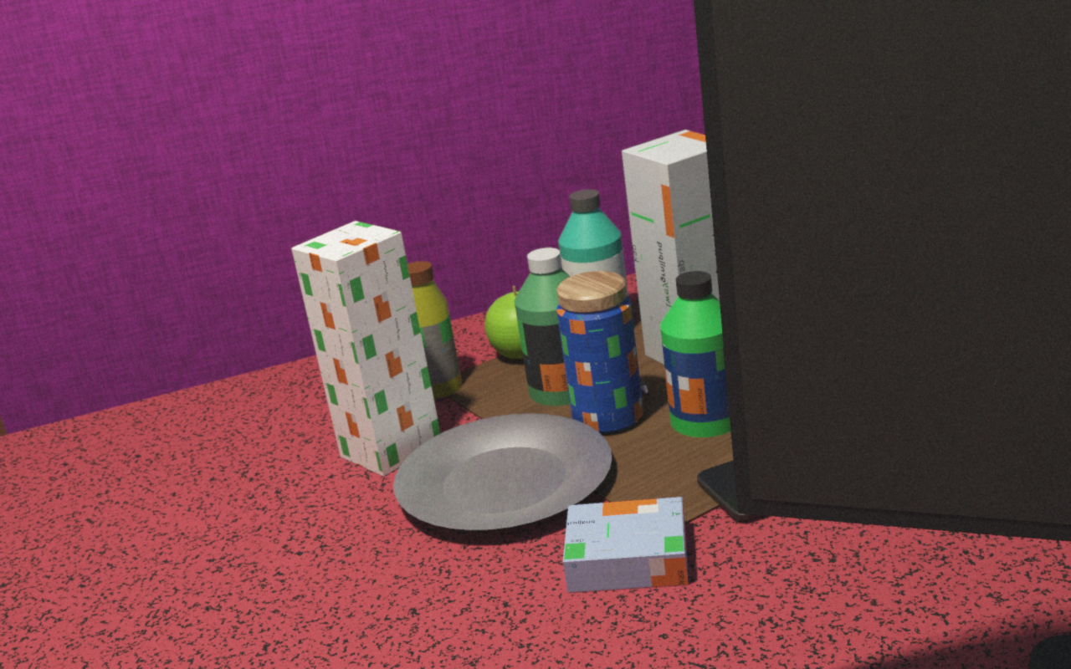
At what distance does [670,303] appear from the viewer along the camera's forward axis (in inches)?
46.98

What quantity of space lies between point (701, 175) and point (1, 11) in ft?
2.504

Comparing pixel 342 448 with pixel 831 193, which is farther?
pixel 342 448

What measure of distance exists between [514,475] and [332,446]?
202 millimetres

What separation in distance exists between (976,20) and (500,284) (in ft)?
3.545

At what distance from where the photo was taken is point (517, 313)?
117.9cm

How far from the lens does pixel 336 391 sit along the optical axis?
1.125 m

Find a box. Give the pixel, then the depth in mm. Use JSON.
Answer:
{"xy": [625, 545], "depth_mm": 928}

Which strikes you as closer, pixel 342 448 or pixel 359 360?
pixel 359 360

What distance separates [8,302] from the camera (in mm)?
1450

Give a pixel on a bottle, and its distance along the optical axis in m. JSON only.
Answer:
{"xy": [435, 330], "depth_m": 1.217}

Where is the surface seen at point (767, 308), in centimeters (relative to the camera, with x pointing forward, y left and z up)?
(68.3, -12.4, 1.4)

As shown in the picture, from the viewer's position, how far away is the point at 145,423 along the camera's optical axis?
129.0 cm

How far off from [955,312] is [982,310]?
13mm

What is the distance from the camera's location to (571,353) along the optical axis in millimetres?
1106

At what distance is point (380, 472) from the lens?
112.6cm

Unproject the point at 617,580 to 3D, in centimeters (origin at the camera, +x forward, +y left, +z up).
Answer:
(92.5, -6.0, -17.9)

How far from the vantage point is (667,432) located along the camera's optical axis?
112.1 centimetres

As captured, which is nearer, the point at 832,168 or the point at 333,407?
the point at 832,168
